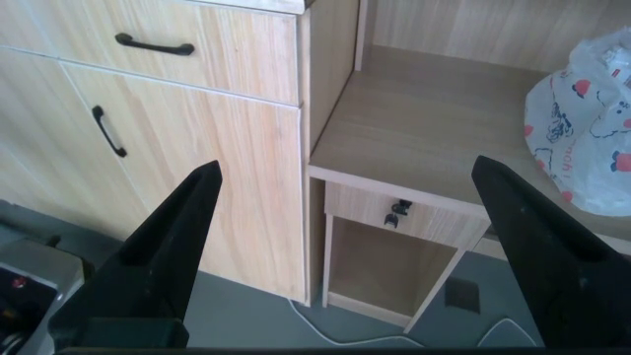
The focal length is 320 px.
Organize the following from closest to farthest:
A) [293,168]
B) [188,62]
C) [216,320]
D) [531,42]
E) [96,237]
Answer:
[188,62] → [293,168] → [531,42] → [216,320] → [96,237]

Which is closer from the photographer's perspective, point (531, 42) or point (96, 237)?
point (531, 42)

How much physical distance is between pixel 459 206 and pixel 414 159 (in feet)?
0.350

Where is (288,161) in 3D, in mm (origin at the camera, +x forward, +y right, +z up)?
(550, -43, 43)

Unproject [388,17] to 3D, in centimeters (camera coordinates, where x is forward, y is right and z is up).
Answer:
(73.6, 17.2, 38.8)

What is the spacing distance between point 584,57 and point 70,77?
2.794 ft

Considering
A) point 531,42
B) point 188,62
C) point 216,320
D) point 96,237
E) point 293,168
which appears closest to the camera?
point 188,62

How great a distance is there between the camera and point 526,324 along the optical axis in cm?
103.2

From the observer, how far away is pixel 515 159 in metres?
0.555

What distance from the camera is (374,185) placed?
526 mm

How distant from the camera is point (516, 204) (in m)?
0.100

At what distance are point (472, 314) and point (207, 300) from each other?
86.3 centimetres

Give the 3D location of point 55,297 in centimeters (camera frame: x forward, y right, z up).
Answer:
(98.8, -78.3, -33.4)

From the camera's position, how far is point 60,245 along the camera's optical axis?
4.006 feet

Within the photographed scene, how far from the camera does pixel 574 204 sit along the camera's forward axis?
48.7 cm

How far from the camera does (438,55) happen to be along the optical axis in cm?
76.0

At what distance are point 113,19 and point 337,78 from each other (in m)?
0.359

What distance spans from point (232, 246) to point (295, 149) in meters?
0.434

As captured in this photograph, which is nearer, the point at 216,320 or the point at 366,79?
the point at 366,79

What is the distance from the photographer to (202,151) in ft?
1.974

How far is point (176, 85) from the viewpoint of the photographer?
50.3 cm

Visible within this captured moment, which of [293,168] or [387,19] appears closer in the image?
[293,168]

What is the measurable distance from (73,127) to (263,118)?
1.568 ft
